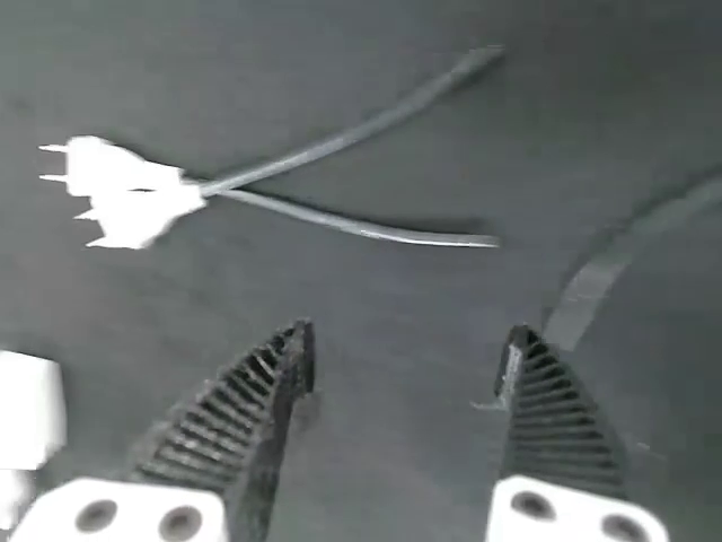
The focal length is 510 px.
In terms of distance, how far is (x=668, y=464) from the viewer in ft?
0.644

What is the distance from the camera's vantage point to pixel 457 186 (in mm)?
193

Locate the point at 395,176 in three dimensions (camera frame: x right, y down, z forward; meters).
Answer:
(0.016, -0.034, 0.197)

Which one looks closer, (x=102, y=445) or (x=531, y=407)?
(x=531, y=407)

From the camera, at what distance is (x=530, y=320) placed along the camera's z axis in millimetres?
196

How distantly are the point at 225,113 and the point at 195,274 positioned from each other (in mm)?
71

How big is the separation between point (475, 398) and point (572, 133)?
0.108 meters

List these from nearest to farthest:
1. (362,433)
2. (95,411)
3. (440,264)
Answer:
1. (440,264)
2. (362,433)
3. (95,411)

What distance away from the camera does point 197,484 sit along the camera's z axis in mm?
81

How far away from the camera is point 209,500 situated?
0.074 metres

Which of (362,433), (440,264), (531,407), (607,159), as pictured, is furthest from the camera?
(362,433)

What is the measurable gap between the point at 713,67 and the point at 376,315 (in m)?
0.145

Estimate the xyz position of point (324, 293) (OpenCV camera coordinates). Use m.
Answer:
(-0.013, 0.012, 0.215)

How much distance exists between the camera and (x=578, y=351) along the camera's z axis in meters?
0.195

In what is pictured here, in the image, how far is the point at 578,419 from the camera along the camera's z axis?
9.3 cm

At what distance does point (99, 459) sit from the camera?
26.5cm

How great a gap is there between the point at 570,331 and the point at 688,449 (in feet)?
0.208

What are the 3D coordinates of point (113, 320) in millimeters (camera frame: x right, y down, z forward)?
(-114, 27, 244)

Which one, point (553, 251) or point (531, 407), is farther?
point (553, 251)

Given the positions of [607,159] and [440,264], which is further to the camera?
[440,264]

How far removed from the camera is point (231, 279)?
22.4 centimetres

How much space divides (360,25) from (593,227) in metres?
0.112

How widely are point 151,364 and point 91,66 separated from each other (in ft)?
0.442
